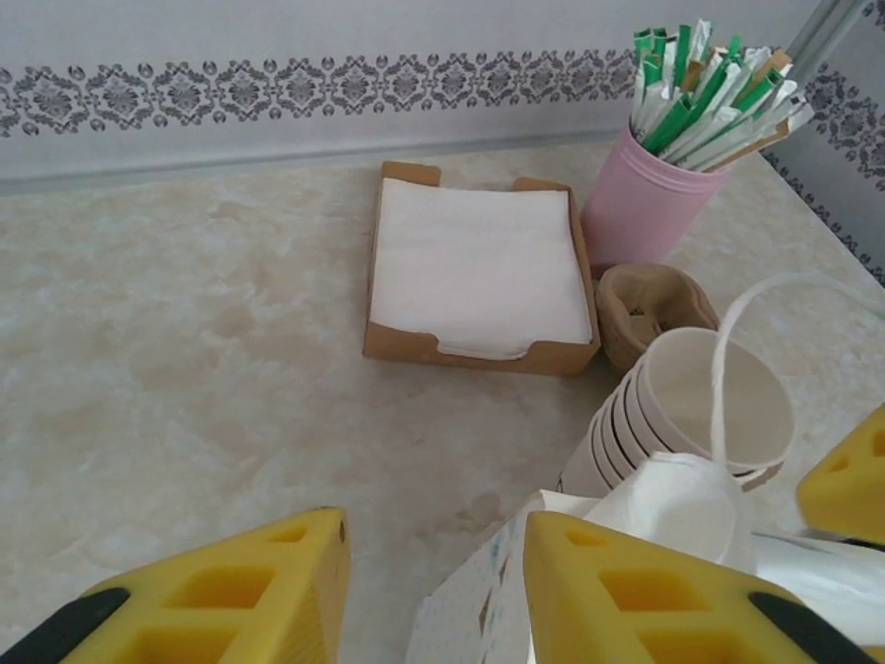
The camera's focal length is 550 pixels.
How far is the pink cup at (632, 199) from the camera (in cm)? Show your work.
Actual span ≈ 10.1 cm
Edges: (596, 181), (689, 228)
Apparent span = √((689 - 596)² + (228 - 181)²) = 104 px
Depth = focal length · actual span / apparent span = 550 · 10.1 / 104 = 53.4 cm
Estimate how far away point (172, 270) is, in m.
0.52
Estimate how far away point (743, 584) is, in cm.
6.5
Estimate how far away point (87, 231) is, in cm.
53.1
